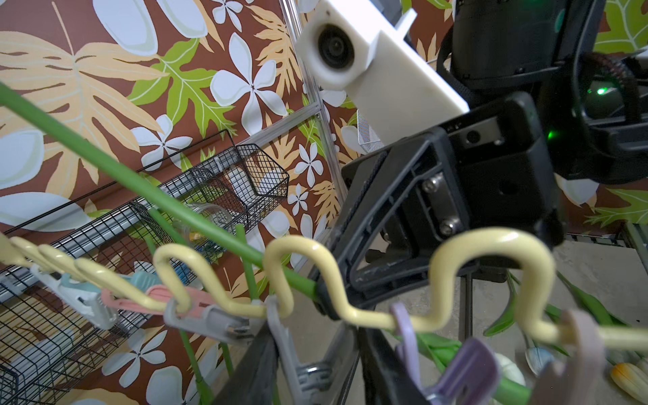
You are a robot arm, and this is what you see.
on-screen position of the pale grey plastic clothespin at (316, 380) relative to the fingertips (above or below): below
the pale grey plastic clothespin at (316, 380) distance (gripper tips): 0.017 metres
